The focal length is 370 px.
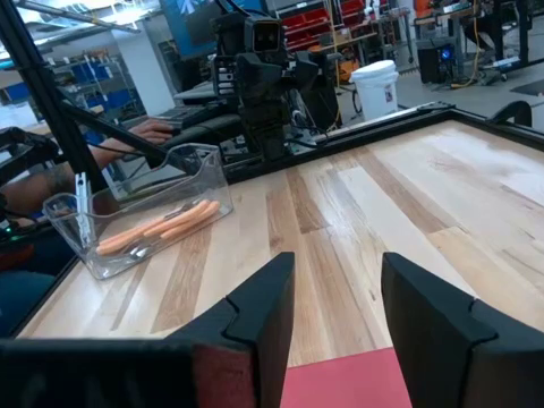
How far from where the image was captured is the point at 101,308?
41.3cm

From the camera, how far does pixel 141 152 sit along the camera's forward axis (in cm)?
76.9

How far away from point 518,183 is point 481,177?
0.045m

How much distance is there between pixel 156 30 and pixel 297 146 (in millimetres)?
3777

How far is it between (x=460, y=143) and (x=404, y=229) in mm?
260

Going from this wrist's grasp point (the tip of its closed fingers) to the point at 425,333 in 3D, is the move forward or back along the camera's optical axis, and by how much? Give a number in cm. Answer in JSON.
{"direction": "back", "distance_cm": 3.4}

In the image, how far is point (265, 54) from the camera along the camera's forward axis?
1.906ft

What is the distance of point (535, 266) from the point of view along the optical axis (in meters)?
0.282

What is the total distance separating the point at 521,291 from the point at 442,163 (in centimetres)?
27.6

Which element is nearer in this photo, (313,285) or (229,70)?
(313,285)

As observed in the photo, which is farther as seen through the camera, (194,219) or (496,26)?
(496,26)

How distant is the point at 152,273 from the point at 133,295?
0.037 meters

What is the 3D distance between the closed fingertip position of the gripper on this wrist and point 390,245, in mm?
280

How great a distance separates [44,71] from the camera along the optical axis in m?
0.632

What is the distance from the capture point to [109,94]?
394.0cm

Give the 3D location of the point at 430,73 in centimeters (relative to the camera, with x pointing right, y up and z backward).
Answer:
(171.9, 142.2, -387.7)

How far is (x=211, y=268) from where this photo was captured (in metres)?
0.428

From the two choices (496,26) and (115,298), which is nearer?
(115,298)

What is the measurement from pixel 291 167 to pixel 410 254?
1.183 feet

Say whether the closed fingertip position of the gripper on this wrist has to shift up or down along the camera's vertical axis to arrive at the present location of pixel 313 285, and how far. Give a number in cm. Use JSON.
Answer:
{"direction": "down", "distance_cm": 5.7}

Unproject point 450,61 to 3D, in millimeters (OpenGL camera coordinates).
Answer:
(1853, 1477, -3682)

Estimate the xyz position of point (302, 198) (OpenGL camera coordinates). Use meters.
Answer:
(0.044, 0.007, -0.529)

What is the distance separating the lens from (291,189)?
22.50 inches

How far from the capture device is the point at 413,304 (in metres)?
0.079

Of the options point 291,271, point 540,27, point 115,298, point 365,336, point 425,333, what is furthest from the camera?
point 540,27

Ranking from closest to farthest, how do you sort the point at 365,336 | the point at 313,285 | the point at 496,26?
the point at 365,336
the point at 313,285
the point at 496,26

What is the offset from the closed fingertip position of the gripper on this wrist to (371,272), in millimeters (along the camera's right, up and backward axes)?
(73, -45, -230)
